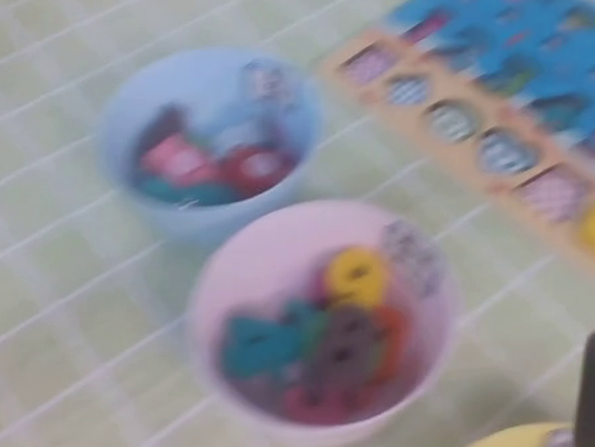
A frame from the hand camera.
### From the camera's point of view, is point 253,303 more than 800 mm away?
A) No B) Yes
A)

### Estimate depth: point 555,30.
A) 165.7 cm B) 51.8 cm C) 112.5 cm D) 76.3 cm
B)

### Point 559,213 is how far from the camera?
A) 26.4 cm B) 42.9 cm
B)

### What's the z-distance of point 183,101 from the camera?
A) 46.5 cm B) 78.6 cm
A)

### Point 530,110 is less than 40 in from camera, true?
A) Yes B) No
A)

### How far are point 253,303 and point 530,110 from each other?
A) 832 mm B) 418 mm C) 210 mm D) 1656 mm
C)

